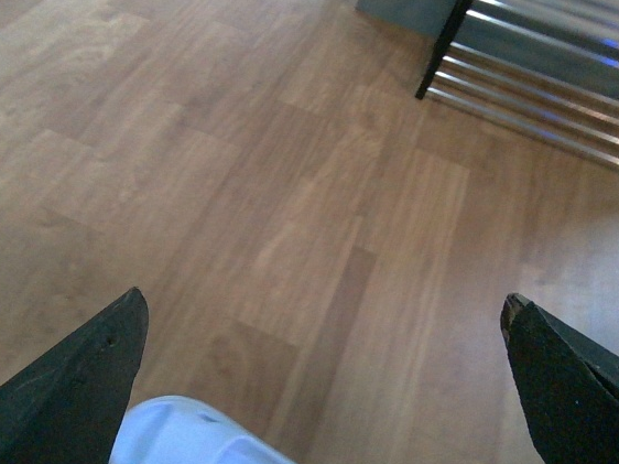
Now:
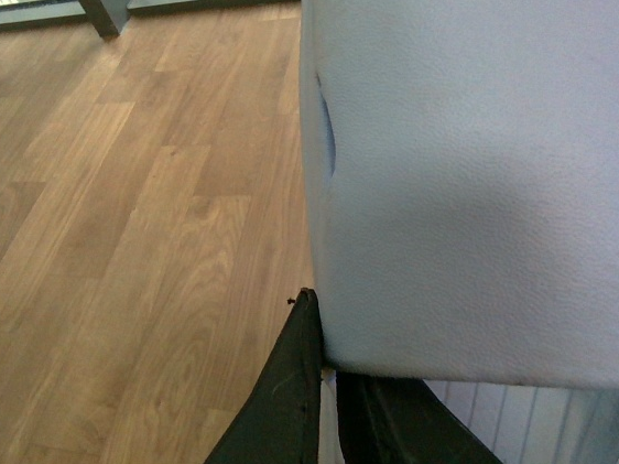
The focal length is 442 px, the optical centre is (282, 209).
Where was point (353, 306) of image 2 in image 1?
moved
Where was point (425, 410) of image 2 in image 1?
on the gripper
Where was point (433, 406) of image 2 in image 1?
on the gripper
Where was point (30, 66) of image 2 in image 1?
out of view
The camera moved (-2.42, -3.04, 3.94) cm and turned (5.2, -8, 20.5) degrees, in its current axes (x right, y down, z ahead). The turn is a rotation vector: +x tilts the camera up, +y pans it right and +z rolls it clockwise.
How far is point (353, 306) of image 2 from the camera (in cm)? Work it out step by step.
Match in image 1: it moved, so can't triangulate
Estimated depth ≈ 7.3 cm
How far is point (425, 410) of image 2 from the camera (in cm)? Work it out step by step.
Match in image 1: it moves with the camera, so can't triangulate
Estimated depth ≈ 6.3 cm
